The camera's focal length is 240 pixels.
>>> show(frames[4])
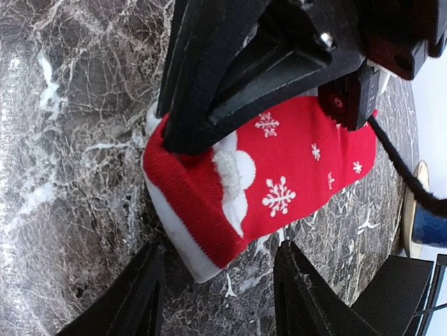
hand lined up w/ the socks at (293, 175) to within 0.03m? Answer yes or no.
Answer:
No.
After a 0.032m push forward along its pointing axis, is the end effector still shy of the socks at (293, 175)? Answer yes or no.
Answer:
Yes.
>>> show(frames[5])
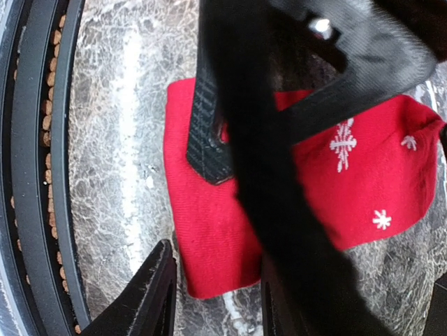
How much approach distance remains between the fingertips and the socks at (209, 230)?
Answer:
0.014m.
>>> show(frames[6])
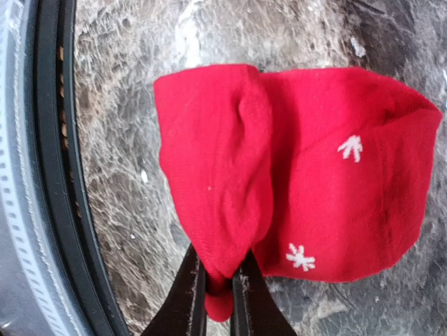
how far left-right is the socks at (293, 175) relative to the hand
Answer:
Right: 0.023m.
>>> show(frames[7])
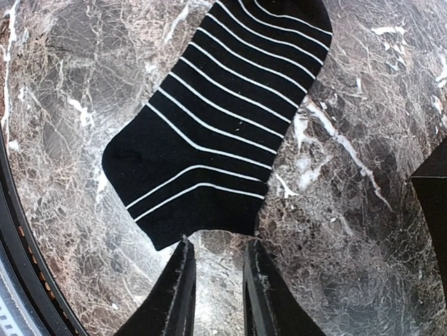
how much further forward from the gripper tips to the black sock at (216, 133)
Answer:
0.072m.
